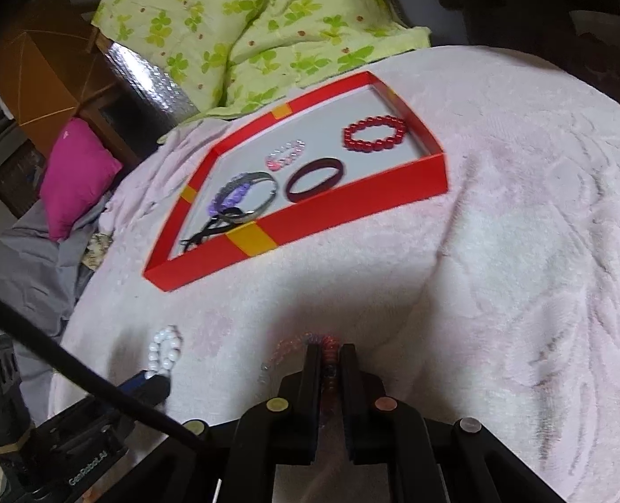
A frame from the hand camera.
Along the camera's viewing axis, the spot at pixel [472, 257] is 11.8 cm out.
Along the camera's viewing axis, the spot at pixel [94, 279] is 51.2 cm out.
Along the camera's viewing axis, the spot at pixel [367, 502] is 7.4 cm out.
Along the camera's viewing axis, the spot at pixel [458, 405] is 8.3 cm out.
Along the camera's viewing axis, the spot at pixel [224, 500] is 3.7 cm out.
Along the camera's viewing axis, the spot at pixel [169, 290] is 23.9 cm out.
